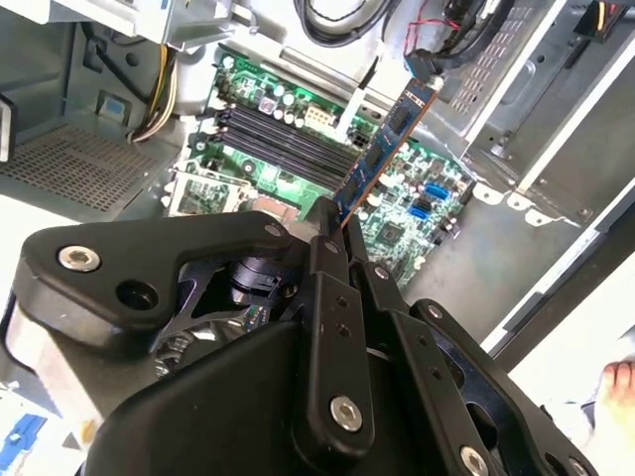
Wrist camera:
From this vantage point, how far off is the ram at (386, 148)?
approximately 14.3 centimeters
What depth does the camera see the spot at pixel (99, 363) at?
approximately 6.5 centimeters
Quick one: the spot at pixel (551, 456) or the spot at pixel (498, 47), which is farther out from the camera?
the spot at pixel (498, 47)
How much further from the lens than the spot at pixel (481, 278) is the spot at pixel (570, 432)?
approximately 57.5 centimeters
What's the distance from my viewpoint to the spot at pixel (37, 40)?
approximately 25.3 centimeters
